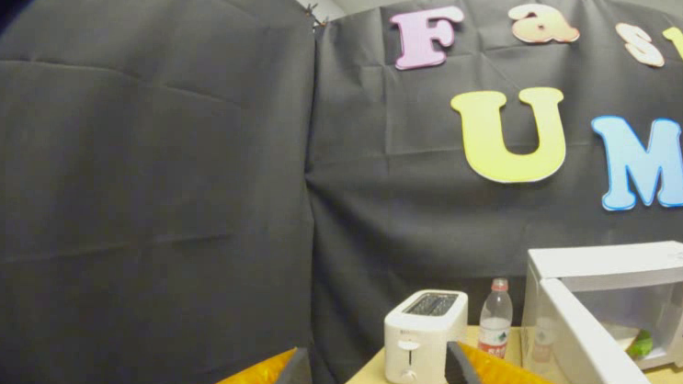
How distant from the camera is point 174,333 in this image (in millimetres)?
510

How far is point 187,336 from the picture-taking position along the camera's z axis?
0.536 meters

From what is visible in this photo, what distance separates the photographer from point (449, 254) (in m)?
0.781

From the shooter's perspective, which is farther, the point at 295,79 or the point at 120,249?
the point at 295,79

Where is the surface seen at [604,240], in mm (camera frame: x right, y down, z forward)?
(744, 136, 578)

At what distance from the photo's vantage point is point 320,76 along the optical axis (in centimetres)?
113.2

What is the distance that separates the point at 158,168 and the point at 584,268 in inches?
34.59

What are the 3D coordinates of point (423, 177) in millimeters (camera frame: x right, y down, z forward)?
(240, -50, 844)

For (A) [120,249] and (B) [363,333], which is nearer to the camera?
(A) [120,249]

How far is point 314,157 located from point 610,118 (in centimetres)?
101.0

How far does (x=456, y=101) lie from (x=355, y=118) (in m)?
0.350

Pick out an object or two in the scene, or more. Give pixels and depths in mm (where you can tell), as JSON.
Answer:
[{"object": "oven", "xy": [621, 296]}, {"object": "toaster", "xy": [424, 325], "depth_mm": 450}, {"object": "bottle", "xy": [493, 320], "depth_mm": 476}, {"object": "door", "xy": [594, 350]}]

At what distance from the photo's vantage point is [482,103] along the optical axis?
0.800 meters

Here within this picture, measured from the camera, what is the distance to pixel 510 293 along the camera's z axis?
0.688 metres

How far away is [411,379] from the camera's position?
439 mm

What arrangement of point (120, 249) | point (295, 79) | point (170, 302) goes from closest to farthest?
point (120, 249)
point (170, 302)
point (295, 79)

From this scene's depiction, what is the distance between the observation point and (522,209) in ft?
2.303

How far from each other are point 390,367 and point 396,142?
2.359 feet
